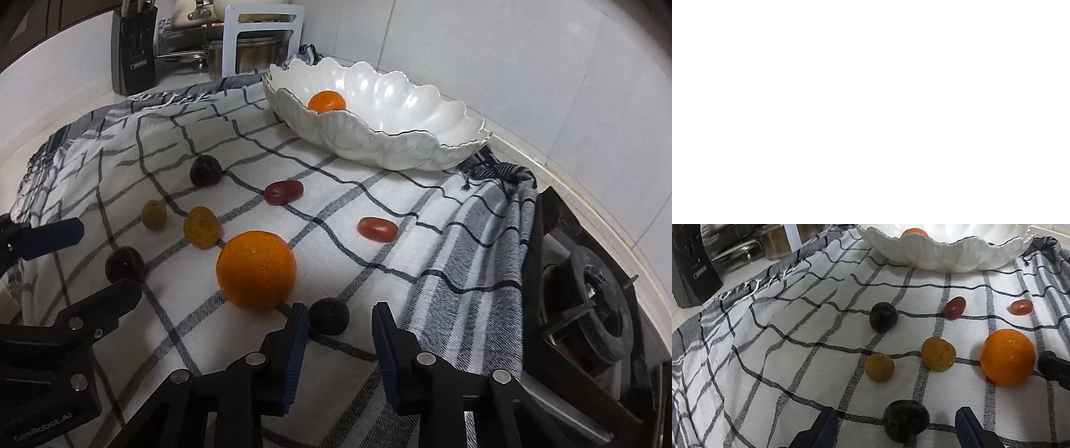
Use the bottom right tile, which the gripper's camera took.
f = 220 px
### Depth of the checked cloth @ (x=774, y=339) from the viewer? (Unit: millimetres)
219 mm.

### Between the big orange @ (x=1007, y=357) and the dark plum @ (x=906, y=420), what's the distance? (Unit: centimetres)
roughly 8.3 cm

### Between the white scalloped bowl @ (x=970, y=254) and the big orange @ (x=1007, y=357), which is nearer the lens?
The big orange, by the look of it.

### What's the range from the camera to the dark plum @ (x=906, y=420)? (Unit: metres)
Roughly 0.126 m.

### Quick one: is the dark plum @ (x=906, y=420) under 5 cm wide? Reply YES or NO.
YES

